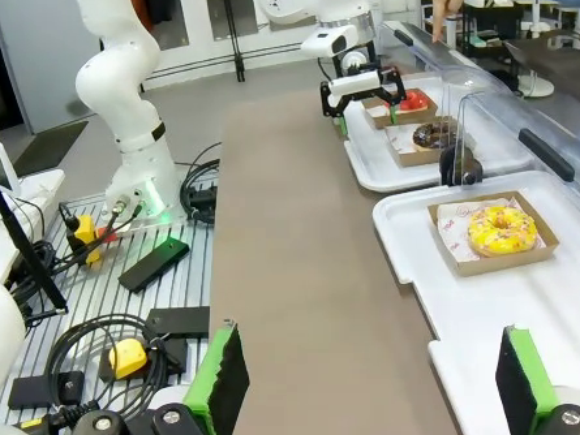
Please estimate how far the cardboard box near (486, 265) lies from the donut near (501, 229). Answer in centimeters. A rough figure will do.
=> 6 cm
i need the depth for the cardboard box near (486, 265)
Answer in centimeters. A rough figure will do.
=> 57 cm
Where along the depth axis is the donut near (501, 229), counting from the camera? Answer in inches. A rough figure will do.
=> 24 in
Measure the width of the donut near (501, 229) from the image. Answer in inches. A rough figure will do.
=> 4 in
